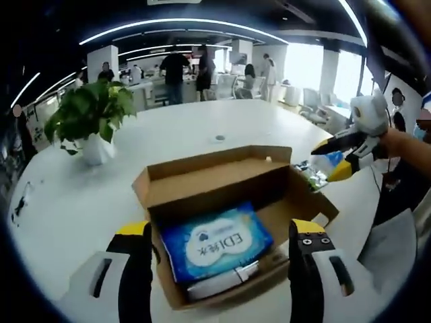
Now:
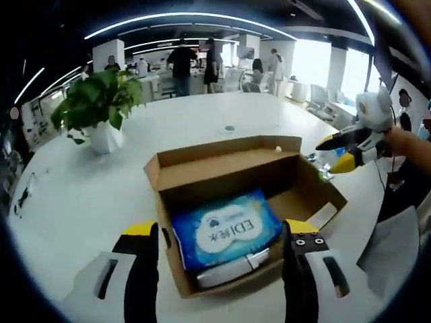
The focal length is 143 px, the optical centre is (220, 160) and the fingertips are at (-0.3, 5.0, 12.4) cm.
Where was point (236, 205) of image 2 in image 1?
[226, 218]
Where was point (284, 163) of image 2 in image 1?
[274, 174]
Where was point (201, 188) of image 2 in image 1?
[190, 202]
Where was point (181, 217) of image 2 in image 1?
[171, 230]
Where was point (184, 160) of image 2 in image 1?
[174, 172]
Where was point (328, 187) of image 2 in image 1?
[319, 197]
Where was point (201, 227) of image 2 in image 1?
[191, 241]
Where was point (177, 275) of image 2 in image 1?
[168, 287]
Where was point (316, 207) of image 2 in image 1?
[308, 217]
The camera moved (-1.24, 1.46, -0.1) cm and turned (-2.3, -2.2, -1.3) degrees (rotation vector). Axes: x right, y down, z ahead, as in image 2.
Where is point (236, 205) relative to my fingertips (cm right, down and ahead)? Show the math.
Match in image 1: (226, 218)
Lens distortion: small
Corrected for the turn = (226, 218) rotated by (2.3, 2.2, 1.3) degrees = (230, 212)
Parallax in y = 212 - 205 = 7 px, too small to triangulate
Estimated depth ≈ 24.4 cm
Right of the camera ≈ 2.8 cm
Down from the camera ≈ 8.1 cm
Offset = (right, down, depth) - fingertips = (2.8, 8.1, 24.4) - (-0.3, 5.0, 12.4) = (3.1, 3.1, 12.0) cm
Between the fingers? no
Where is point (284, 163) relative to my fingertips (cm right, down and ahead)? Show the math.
Match in image 1: (274, 174)
Lens distortion: small
Corrected for the turn = (274, 174) rotated by (2.3, 2.2, 1.3) degrees = (280, 170)
Parallax in y = 170 - 163 = 7 px, too small to triangulate
Estimated depth ≈ 27.3 cm
Right of the camera ≈ 13.1 cm
Down from the camera ≈ 0.6 cm
Offset = (right, down, depth) - fingertips = (13.1, 0.6, 27.3) - (-0.3, 5.0, 12.4) = (13.4, -4.4, 14.9) cm
Between the fingers? no
